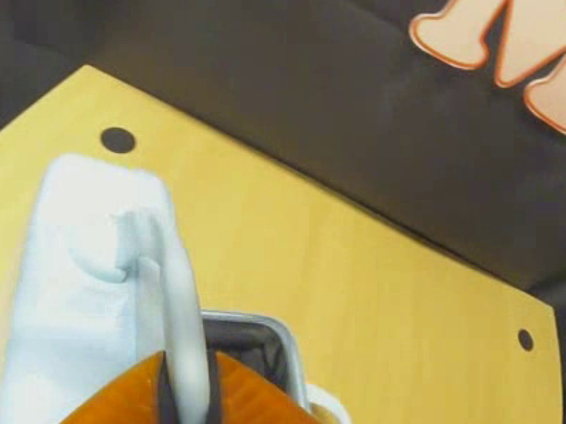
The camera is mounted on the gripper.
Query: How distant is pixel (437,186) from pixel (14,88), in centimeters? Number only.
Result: 80.4
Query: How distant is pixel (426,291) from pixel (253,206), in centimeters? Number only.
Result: 33.1
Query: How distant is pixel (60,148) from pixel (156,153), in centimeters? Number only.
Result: 14.2
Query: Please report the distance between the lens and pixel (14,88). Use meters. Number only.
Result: 0.748
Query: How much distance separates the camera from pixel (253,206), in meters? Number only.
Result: 0.659
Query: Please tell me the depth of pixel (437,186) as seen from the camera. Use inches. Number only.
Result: 27.2
